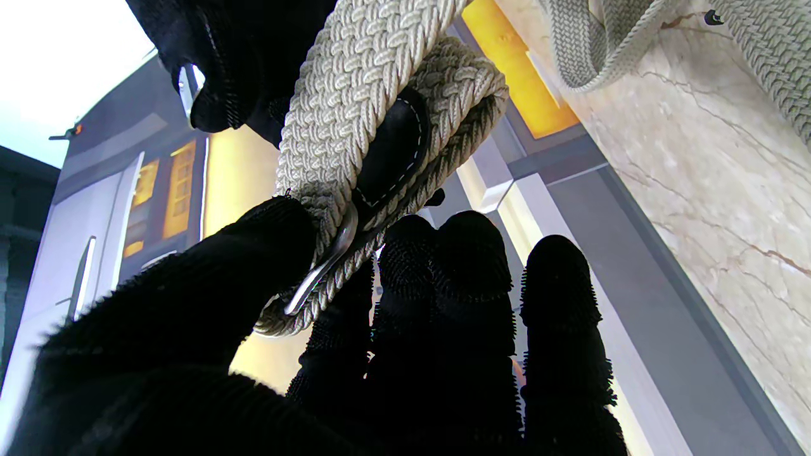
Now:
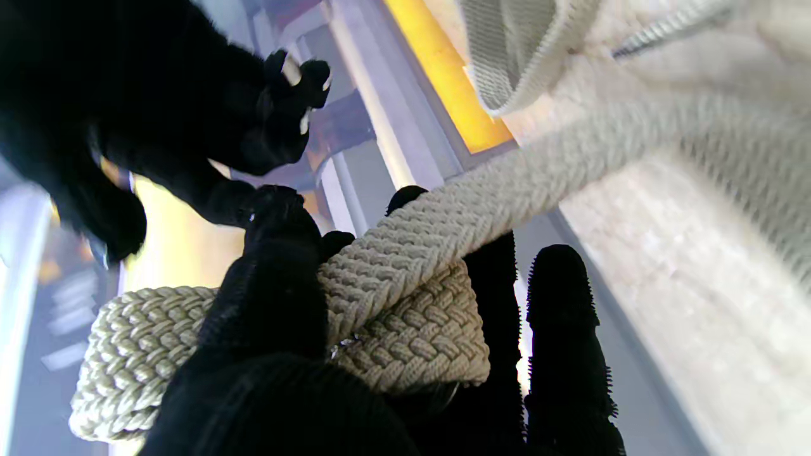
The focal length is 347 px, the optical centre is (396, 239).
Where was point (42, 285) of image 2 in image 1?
[129, 259]
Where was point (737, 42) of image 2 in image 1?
out of view
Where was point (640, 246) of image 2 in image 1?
[728, 227]
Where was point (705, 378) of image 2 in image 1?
[795, 364]
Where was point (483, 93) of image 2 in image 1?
[563, 72]
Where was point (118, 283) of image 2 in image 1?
hidden
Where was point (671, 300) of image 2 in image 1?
[762, 282]
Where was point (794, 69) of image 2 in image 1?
out of view
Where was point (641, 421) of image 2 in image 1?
[717, 410]
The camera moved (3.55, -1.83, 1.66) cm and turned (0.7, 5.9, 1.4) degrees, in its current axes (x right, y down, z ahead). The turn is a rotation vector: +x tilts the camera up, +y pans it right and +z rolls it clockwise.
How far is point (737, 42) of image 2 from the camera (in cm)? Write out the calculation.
In image 1: out of view, so can't triangulate
Depth: about 13.2 cm
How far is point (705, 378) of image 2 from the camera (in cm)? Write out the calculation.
In image 1: (795, 364)
Lens distortion: too large to triangulate
Depth: about 27.4 cm
